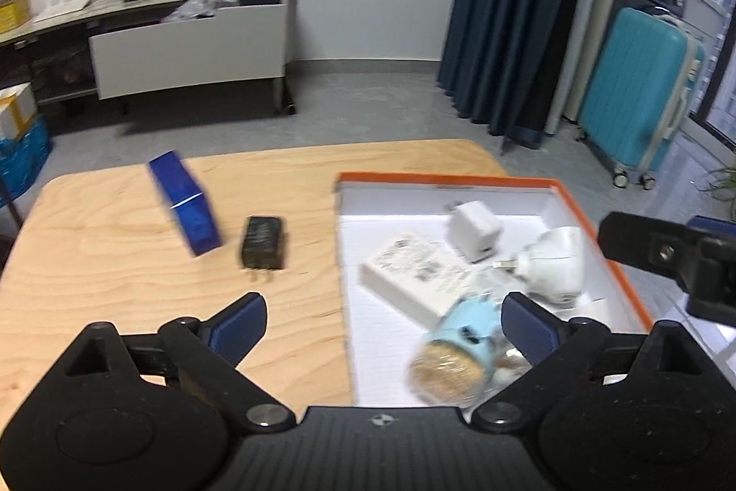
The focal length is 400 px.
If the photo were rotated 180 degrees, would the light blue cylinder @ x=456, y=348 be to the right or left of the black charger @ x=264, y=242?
left
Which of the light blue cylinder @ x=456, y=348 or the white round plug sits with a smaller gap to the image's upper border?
the white round plug
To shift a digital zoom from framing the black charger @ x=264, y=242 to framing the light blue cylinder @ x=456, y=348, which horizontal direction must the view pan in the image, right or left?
right
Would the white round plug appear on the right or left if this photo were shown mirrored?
left
